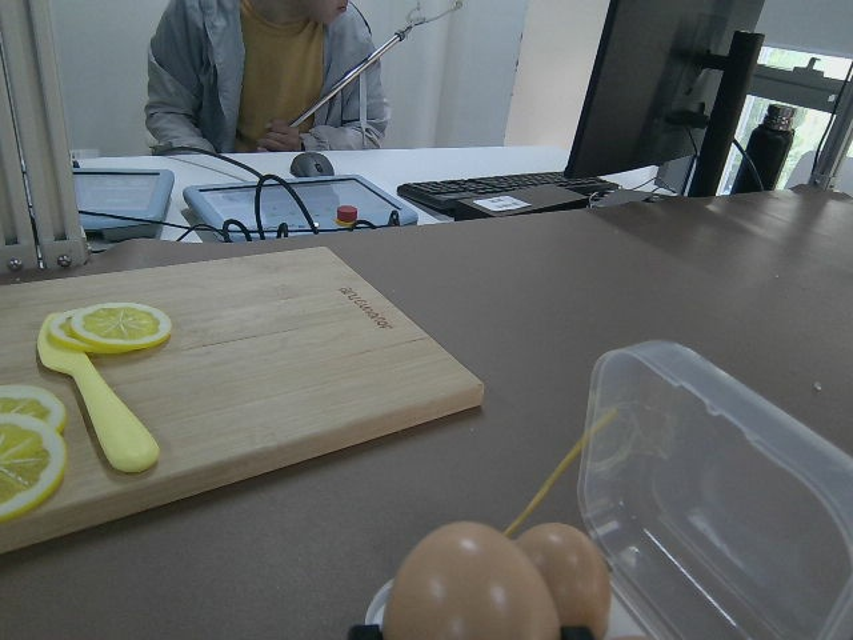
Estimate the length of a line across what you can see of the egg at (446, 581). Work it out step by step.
Physical size ≈ 3.8 cm
Endpoints: (393, 581), (544, 581)
Apparent size = 544 - 393 = 151 px
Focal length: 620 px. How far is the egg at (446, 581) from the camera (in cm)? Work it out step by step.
Distance = focal length * physical size / apparent size = 620 * 3.8 / 151 = 15.6 cm
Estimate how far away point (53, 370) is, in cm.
35.3
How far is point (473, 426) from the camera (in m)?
0.386
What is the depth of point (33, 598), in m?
0.251
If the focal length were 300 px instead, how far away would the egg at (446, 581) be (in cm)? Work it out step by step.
Distance = focal length * physical size / apparent size = 300 * 3.8 / 151 = 7.5 cm
